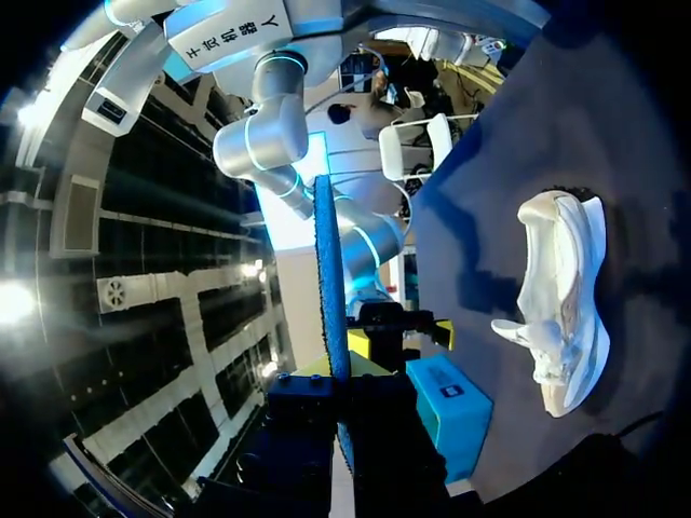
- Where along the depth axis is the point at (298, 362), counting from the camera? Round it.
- That's 107 inches.
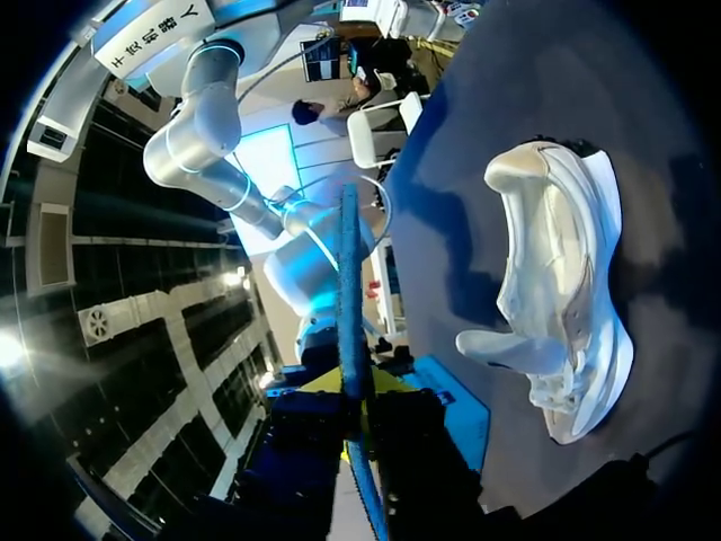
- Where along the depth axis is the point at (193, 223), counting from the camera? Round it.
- That's 181 inches.
